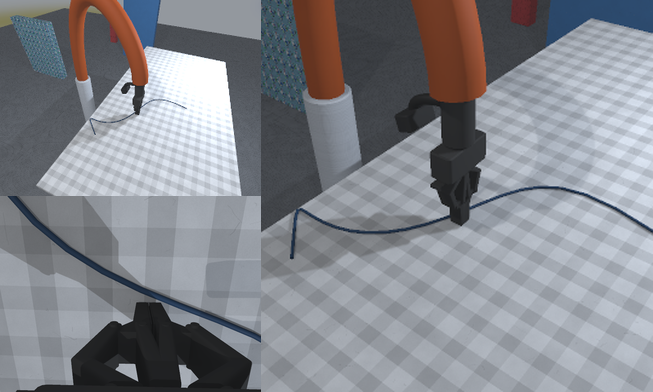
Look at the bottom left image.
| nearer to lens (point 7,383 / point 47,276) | Point 47,276 |
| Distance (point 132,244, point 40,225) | 0.063 m |
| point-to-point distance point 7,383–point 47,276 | 0.113 m |
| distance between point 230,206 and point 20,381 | 0.221 m |
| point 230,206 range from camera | 0.123 m |
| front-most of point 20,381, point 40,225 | Point 40,225 |
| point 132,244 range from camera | 0.133 m |
